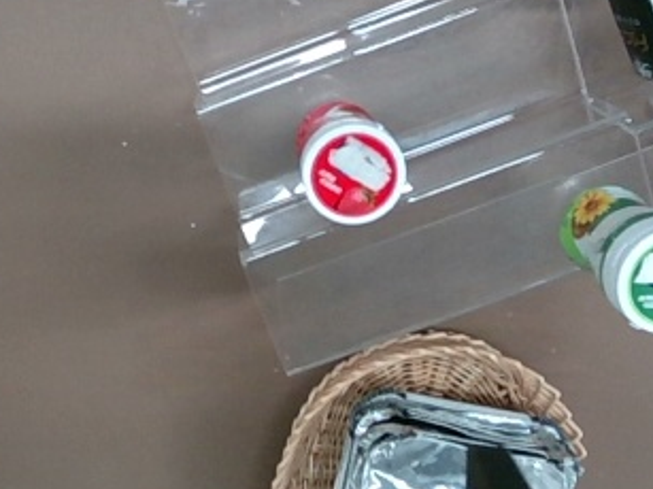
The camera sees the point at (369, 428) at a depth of 22.9 inches.
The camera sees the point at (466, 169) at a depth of 23.3 inches.
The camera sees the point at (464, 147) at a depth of 23.3 inches.
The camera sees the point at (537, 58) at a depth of 22.8 inches.
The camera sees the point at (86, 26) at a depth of 21.8 inches.
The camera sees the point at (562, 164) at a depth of 23.1 inches.
